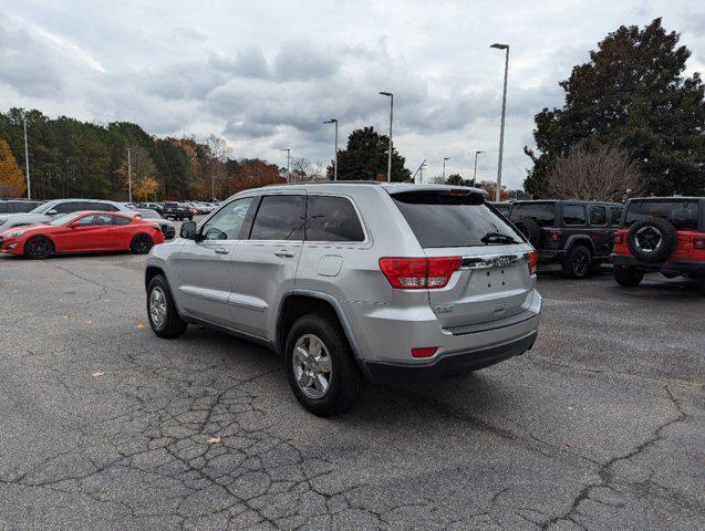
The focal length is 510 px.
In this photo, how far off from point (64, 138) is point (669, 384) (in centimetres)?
8822

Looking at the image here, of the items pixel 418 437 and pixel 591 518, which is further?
pixel 418 437

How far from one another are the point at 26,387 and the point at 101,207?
13.7m

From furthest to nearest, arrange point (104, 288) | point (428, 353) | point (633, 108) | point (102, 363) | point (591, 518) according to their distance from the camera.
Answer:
point (633, 108) > point (104, 288) > point (102, 363) > point (428, 353) > point (591, 518)

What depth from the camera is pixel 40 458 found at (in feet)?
10.2

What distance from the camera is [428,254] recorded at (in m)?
3.31

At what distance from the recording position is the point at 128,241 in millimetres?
15375

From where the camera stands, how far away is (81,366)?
488 centimetres

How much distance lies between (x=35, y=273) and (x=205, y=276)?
820cm

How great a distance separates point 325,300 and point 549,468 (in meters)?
1.78

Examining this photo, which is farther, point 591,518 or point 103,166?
point 103,166

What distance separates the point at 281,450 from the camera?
329cm

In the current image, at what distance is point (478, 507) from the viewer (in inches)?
106

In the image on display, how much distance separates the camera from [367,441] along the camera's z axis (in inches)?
135

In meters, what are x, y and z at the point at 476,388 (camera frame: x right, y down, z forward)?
(1.08, 1.08, 4.43)

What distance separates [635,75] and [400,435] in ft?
135

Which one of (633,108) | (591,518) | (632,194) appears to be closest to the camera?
(591,518)

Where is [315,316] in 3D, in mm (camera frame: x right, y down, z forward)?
(-269, 379, 3742)

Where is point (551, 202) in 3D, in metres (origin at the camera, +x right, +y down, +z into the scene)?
(4.47, -1.40, 11.40)

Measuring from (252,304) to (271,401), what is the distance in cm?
82

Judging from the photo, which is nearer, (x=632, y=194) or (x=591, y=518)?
(x=591, y=518)

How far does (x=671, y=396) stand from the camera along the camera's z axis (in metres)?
4.38

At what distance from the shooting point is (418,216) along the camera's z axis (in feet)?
11.9
